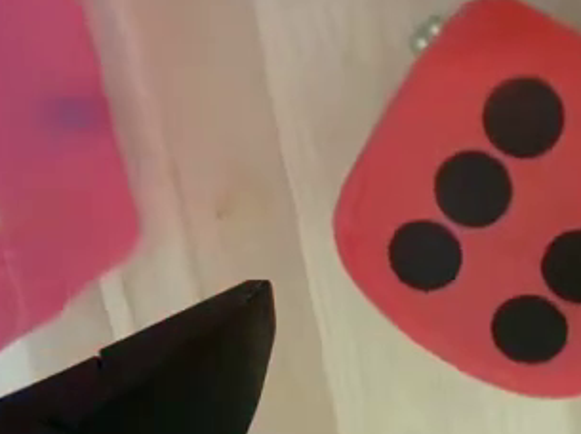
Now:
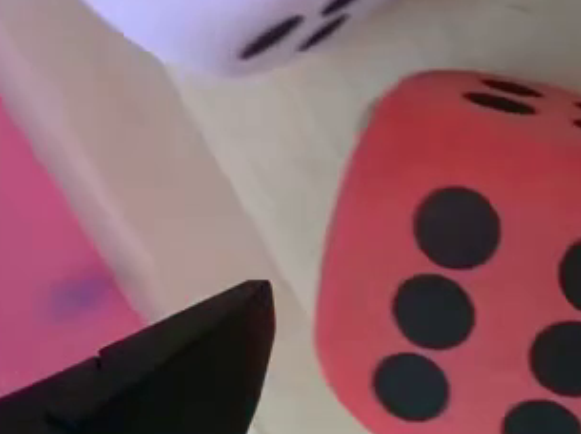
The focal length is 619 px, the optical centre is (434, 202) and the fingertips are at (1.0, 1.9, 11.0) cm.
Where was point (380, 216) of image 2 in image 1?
[453, 91]
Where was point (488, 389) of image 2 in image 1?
[496, 275]
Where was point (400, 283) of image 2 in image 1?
[452, 154]
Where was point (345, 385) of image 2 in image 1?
[360, 239]
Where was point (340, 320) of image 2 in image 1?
[379, 176]
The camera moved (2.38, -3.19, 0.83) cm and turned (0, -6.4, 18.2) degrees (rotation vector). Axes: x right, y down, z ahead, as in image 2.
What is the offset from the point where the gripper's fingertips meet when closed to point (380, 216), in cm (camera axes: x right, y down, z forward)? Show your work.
Same point in image 1: (453, 91)
Lens distortion: small
With the camera's turn undone = (453, 91) rotated by (0, 6.4, -18.2) degrees = (486, 79)
Parallax in y = 79 - 216 = -137 px
Pixels from centre = 79 - 202 = -123 px
Depth = (focal length * move down - pixels from centre * move ahead) / parallax = (619 * (-3.19) - (-123) * 0.83) / (-137) = (-1974.61 - (-102.09)) / (-137) = -1872.52 / (-137) = 13.7 cm
Right of the camera = (x - centre x) * depth / focal length = (380 - 434) * 13.7 / 619 = -1.2 cm
Down from the camera = (y - centre y) * depth / focal length = (216 - 202) * 13.7 / 619 = 0.3 cm
From the fingertips = (right, down, depth) - fingertips = (-1.2, 0.3, 13.7) - (1.0, 1.9, 11.0) = (-2.2, -1.6, 2.7) cm
Between the fingers? no
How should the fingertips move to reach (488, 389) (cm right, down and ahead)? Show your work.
Same point in image 1: (496, 275)
Lens distortion: small
With the camera's turn undone = (496, 275) rotated by (0, 6.4, -18.2) degrees = (586, 242)
Parallax in y = 242 - 389 = -147 px
Pixels from centre = 242 - 202 = 40 px
Depth = (focal length * move down - pixels from centre * move ahead) / parallax = (619 * (-3.19) - 40 * 0.83) / (-147) = (-1974.61 - 33.2) / (-147) = -2007.81 / (-147) = 13.7 cm
Right of the camera = (x - centre x) * depth / focal length = (488 - 434) * 13.7 / 619 = 1.2 cm
Down from the camera = (y - centre y) * depth / focal length = (389 - 202) * 13.7 / 619 = 4.1 cm
From the fingertips = (right, down, depth) - fingertips = (1.2, 4.1, 13.7) - (1.0, 1.9, 11.0) = (0.2, 2.2, 2.7) cm
Between the fingers? no
